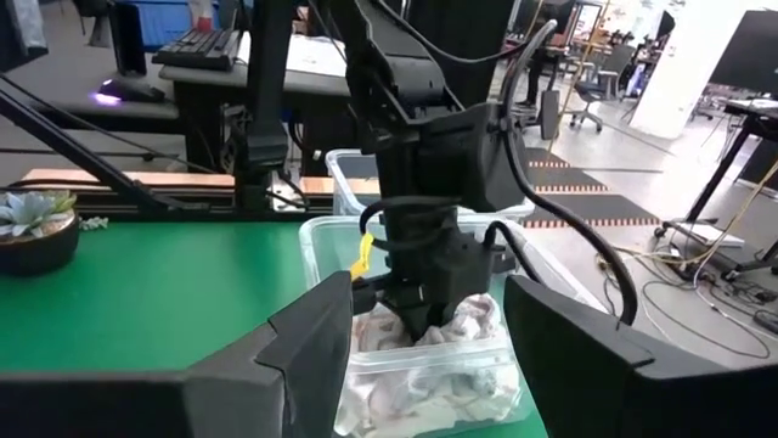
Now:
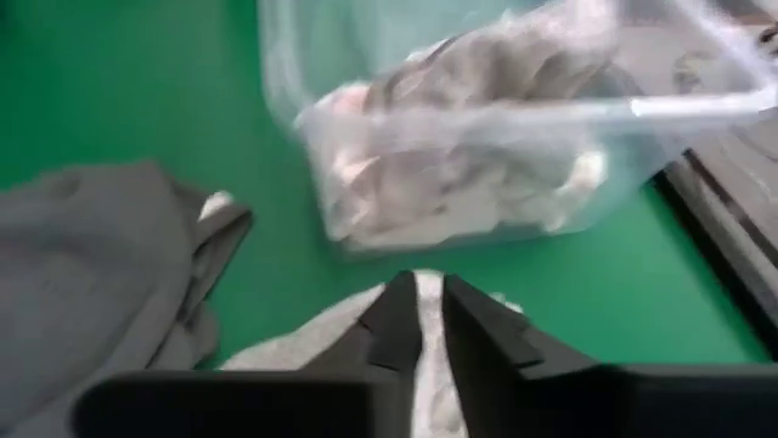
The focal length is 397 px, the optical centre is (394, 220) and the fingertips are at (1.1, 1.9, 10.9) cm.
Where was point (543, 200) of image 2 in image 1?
[484, 401]
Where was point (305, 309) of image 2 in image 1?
out of view
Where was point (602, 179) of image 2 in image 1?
[522, 384]
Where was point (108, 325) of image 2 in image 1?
out of view
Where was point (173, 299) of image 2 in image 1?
out of view
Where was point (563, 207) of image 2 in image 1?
[501, 404]
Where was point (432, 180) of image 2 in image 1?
[404, 395]
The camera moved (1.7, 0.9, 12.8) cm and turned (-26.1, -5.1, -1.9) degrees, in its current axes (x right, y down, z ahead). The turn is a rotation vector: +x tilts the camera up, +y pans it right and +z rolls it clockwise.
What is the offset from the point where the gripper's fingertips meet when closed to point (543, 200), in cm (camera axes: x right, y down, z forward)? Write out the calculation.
In image 1: (484, 401)
Lens distortion: small
With the camera's turn undone = (484, 401) rotated by (26.1, 5.1, 1.9) degrees = (510, 214)
Parallax in x = 510 − 543 = -33 px
Pixels from centre = 510 − 394 = 116 px
Depth = (focal length × move right − pixels from centre × move ahead) / parallax = (397 × 1.7 − 116 × 12.8) / (-33) = (674.9 − 1484.8) / (-33) = -809.9 / (-33) = 24.5 cm
Right of the camera = (x − centre x) × depth / focal length = (543 − 394) × 24.5 / 397 = 9.2 cm
Down from the camera = (y − centre y) × depth / focal length = (200 − 220) × 24.5 / 397 = -1.2 cm
From the fingertips = (right, down, depth) − fingertips = (9.2, -1.2, 24.5) − (1.1, 1.9, 10.9) = (8.1, -3.1, 13.6) cm
Between the fingers? no
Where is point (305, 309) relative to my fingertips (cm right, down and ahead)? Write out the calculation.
In image 1: out of view, so can't triangulate
Depth ≈ 25.6 cm
Right of the camera = (x − centre x) × depth / focal length = (305 − 394) × 25.6 / 397 = -5.7 cm
Down from the camera = (y − centre y) × depth / focal length = (309 − 220) × 25.6 / 397 = 5.7 cm
From the fingertips = (right, down, depth) − fingertips = (-5.7, 5.7, 25.6) − (1.1, 1.9, 10.9) = (-6.8, 3.8, 14.7) cm
Between the fingers? no
